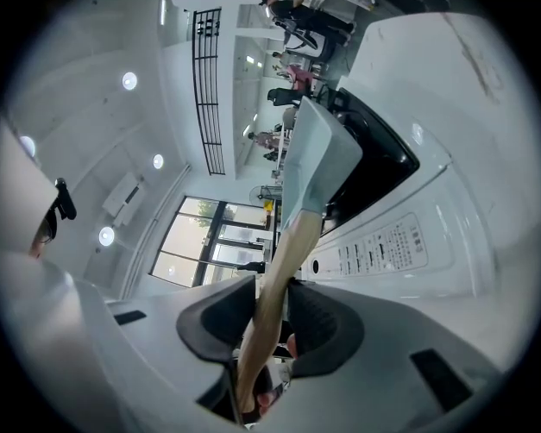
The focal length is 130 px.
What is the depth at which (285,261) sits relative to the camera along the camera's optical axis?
0.335 feet

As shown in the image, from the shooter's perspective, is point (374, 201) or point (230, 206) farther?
point (230, 206)

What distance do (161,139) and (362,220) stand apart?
6004mm

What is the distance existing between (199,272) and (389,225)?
15.679 ft

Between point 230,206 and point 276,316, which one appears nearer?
point 276,316

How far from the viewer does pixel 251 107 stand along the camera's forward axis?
3922 millimetres

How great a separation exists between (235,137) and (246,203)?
2.596 m

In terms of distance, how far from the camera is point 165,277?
134.39 inches

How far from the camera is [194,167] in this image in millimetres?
5388

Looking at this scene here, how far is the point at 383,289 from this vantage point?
86 mm

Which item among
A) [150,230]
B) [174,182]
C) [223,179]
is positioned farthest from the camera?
[223,179]

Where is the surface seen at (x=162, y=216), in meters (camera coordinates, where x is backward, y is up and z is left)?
(-4.187, -0.042, 4.149)

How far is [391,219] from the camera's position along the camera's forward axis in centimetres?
8.8

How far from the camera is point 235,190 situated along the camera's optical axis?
5.510 metres

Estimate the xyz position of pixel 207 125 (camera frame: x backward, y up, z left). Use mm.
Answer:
(-3764, 3207, 2235)

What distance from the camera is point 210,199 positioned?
5216mm

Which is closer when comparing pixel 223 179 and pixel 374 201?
pixel 374 201

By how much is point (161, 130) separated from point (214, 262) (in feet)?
16.759

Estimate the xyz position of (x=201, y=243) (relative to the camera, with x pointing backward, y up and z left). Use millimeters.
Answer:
(-4290, -979, 2454)

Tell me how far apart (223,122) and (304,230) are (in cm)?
507.1

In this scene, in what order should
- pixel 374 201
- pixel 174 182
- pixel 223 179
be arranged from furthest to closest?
pixel 223 179 > pixel 174 182 > pixel 374 201

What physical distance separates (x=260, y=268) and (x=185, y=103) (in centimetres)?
572.4

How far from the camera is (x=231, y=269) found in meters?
4.057
